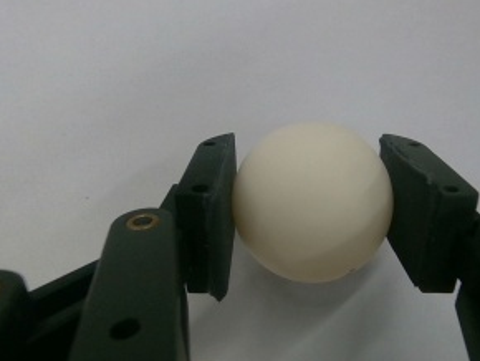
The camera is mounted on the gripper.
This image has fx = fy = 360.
Question: For my lab report, what is the width of the cream-white ball? Give it in inches.
Answer: about 1.4 in

Question: How far away from the viewer does the cream-white ball sit? Give it in inches.
Answer: about 2.9 in

